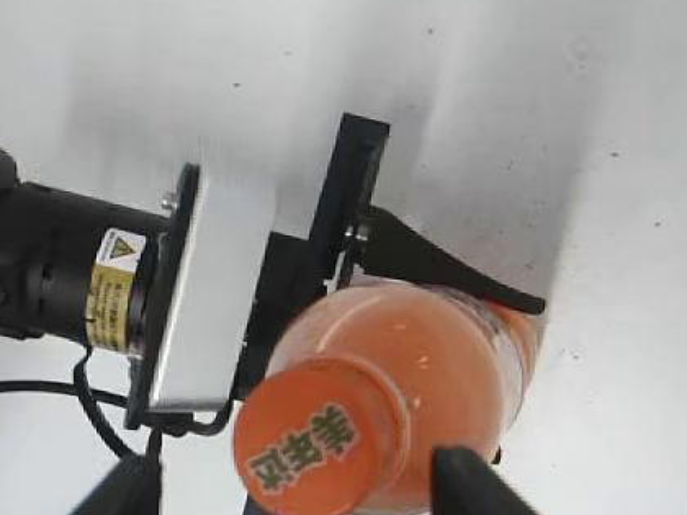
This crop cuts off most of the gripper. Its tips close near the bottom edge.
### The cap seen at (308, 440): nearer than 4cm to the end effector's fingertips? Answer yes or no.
Yes.

